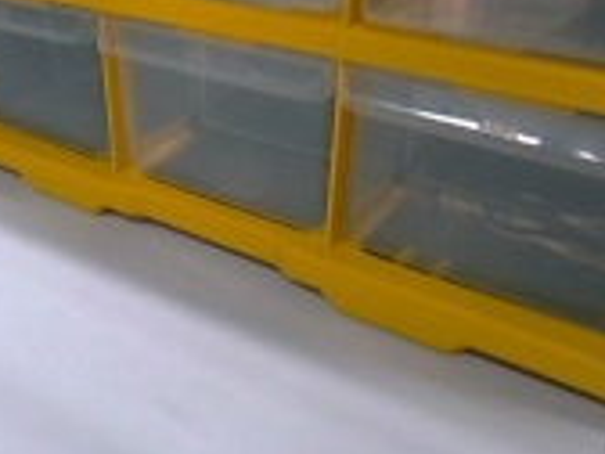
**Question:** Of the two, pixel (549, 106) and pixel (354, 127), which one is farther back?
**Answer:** Probably pixel (354, 127).

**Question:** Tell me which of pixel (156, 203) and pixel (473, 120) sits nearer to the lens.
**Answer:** The closer one is pixel (473, 120).

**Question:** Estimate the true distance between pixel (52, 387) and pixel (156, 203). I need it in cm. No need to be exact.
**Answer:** Roughly 11 centimetres in a straight line.

